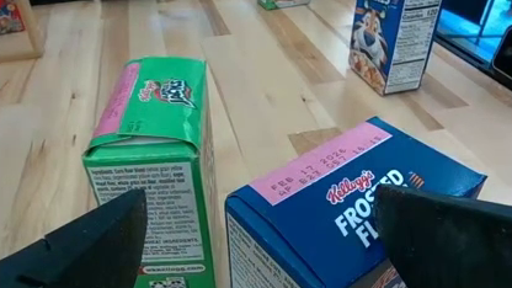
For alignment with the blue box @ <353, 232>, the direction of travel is right.
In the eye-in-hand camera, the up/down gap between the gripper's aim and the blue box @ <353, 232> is 0.4 centimeters down.
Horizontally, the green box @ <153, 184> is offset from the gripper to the left.
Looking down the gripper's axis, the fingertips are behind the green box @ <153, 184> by 3.9 centimeters.
